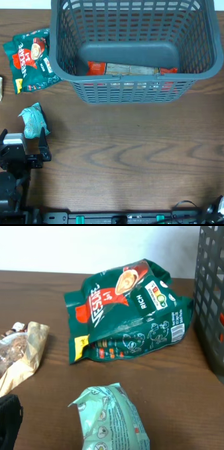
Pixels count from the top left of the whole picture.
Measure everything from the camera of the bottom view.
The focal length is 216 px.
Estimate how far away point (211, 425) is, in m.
0.258
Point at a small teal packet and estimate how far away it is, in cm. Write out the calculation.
Position in the image: (111, 417)
Opposite edges: (82, 429), (138, 412)
Size in the image = √((138 − 82)² + (429 − 412)²) = 59 px
Actual size ≈ 6.1 cm
Depth = focal length × actual size / size in the image = 216 × 6.1 / 59 = 22.3 cm
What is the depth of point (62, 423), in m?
0.254
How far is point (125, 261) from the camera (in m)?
0.588
